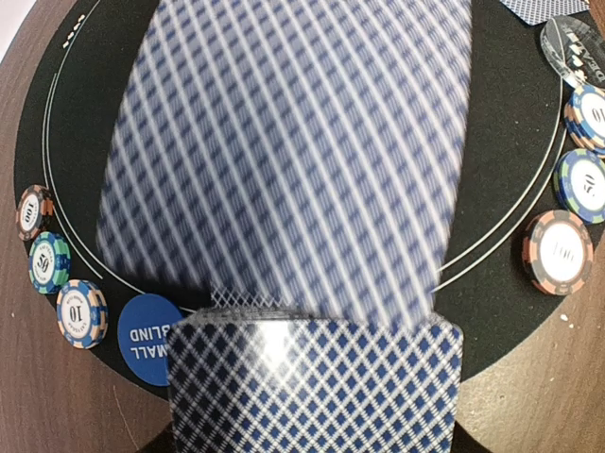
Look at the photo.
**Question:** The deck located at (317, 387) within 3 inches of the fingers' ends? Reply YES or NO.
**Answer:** YES.

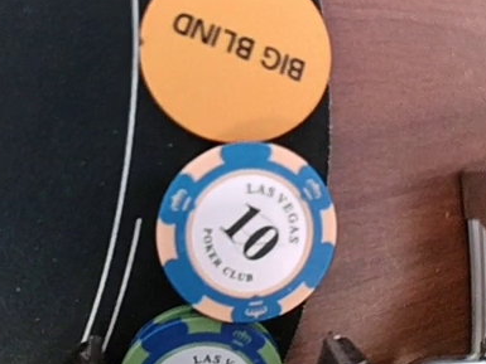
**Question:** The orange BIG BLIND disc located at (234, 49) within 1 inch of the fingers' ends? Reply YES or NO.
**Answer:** NO.

